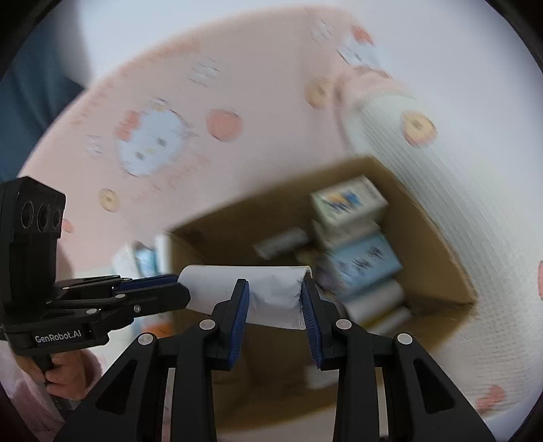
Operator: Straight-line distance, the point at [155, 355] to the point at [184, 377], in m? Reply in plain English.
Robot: Straight-line distance, the point at [155, 355] to the point at [184, 377]: 0.020 m.
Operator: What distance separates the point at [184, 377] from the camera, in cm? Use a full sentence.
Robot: The point at [184, 377] sits 5.1 cm from the camera.
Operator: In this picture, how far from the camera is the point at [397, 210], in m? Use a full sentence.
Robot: The range from the camera to the point at [397, 210] is 0.238 m.
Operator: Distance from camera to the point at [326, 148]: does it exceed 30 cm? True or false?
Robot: true
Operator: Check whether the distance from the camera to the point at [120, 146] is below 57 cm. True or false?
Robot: true
